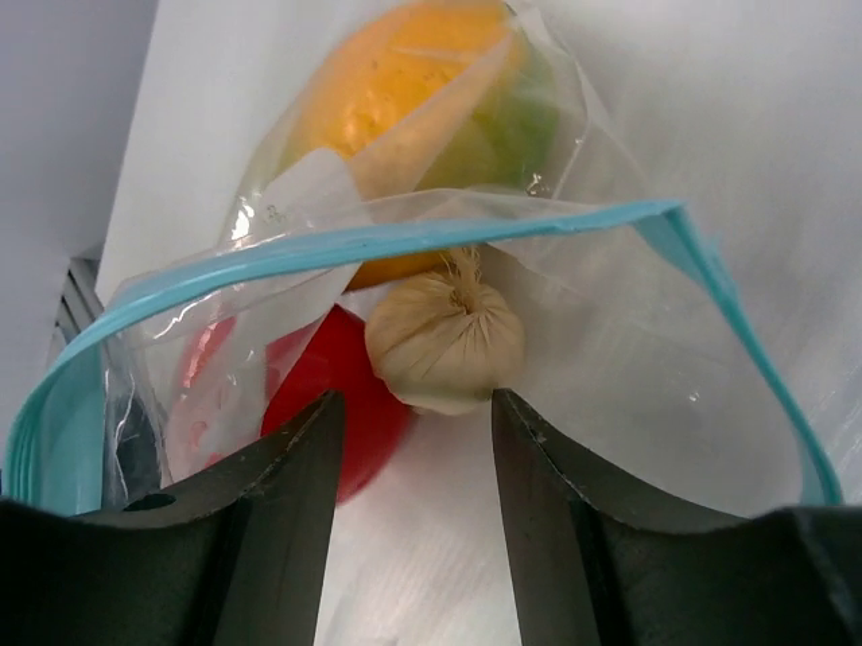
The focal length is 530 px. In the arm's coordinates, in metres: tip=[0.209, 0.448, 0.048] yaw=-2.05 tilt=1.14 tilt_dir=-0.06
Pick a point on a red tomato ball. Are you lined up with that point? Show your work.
Red tomato ball: pixel (364, 411)
Spot straight below the gripper: (417, 399)
Error right in the picture ≈ -0.018 m
Error up in the picture ≈ -0.004 m
Picture right, in the arm's axes = (cos(yaw), sin(yaw)) = (cos(-2.05), sin(-2.05)) = (-0.461, -0.887)
Picture up, in the arm's axes = (-sin(yaw), cos(yaw)) = (0.887, -0.461)
Move = error right * picture right + error up * picture up = -0.018 * (-0.461, -0.887) + (-0.004) * (0.887, -0.461) = (0.005, 0.018) m
Target = tip + move = (0.209, 0.448) + (0.005, 0.018) = (0.214, 0.466) m
Distance to move = sqrt(0.005^2 + 0.018^2) = 0.019 m
Lined up (within 0.02 m)? 0.019 < 0.02, so yes
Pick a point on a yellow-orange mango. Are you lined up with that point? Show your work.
Yellow-orange mango: pixel (404, 94)
Spot straight below the gripper: (417, 399)
Error right in the picture ≈ 0.018 m (measured parallel to the ground, though from here the point appears left of the landing spot)
Error up in the picture ≈ 0.074 m
Picture right, in the arm's axes = (cos(yaw), sin(yaw)) = (cos(-2.05), sin(-2.05)) = (-0.461, -0.887)
Picture up, in the arm's axes = (-sin(yaw), cos(yaw)) = (0.887, -0.461)
Move = error right * picture right + error up * picture up = 0.018 * (-0.461, -0.887) + 0.074 * (0.887, -0.461) = (0.057, -0.050) m
Target = tip + move = (0.209, 0.448) + (0.057, -0.050) = (0.266, 0.398) m
Distance to move = sqrt(0.057^2 + (-0.050)^2) = 0.076 m
Lined up (within 0.02 m)? 0.076 >= 0.02, so no
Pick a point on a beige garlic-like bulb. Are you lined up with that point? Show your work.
Beige garlic-like bulb: pixel (445, 343)
Spot straight below the gripper: (417, 399)
Error right in the picture ≈ 0.013 m
Error up in the picture ≈ 0.015 m
Picture right, in the arm's axes = (cos(yaw), sin(yaw)) = (cos(-2.05), sin(-2.05)) = (-0.461, -0.887)
Picture up, in the arm's axes = (-sin(yaw), cos(yaw)) = (0.887, -0.461)
Move = error right * picture right + error up * picture up = 0.013 * (-0.461, -0.887) + 0.015 * (0.887, -0.461) = (0.007, -0.018) m
Target = tip + move = (0.209, 0.448) + (0.007, -0.018) = (0.216, 0.430) m
Distance to move = sqrt(0.007^2 + (-0.018)^2) = 0.019 m
Lined up (within 0.02 m)? 0.019 < 0.02, so yes
